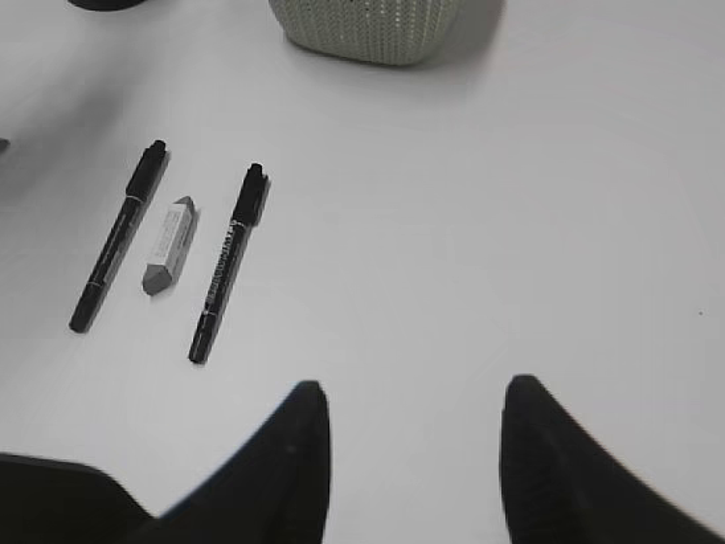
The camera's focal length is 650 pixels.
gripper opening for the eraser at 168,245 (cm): 2.0
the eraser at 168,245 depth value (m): 0.375
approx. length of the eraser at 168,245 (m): 0.063
